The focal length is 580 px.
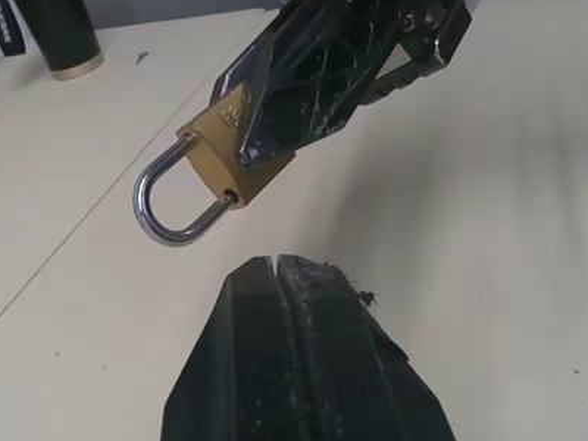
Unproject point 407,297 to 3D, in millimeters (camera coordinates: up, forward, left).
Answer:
(-40, 305, -57)

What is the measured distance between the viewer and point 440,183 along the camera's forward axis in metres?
0.38

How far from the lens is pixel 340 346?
0.228 feet

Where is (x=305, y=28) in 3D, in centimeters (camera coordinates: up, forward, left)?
(4.7, 14.5, -0.2)

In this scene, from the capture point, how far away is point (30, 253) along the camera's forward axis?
0.41 metres

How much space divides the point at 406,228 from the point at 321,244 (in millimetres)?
50

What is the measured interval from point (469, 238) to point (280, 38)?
219mm

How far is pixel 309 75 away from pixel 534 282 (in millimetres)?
205

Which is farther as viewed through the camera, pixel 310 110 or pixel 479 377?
pixel 479 377

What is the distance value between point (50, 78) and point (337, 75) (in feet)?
2.25

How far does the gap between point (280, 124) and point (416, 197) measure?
247 mm

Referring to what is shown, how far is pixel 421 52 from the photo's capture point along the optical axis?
0.574 feet

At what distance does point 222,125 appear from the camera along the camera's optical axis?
0.13 meters

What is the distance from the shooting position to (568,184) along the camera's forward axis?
0.35m

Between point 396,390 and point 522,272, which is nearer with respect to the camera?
point 396,390

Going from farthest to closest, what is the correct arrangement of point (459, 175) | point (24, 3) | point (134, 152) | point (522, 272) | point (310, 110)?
point (24, 3)
point (134, 152)
point (459, 175)
point (522, 272)
point (310, 110)

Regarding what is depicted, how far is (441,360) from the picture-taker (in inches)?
10.66

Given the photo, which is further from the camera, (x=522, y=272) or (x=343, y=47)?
(x=522, y=272)

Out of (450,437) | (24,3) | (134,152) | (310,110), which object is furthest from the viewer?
(24,3)

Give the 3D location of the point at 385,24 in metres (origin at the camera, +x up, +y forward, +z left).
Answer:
(0.052, 0.157, -0.024)

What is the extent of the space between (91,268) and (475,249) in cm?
24.1

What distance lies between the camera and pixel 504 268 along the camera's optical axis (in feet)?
1.01

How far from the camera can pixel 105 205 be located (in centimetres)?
44.3
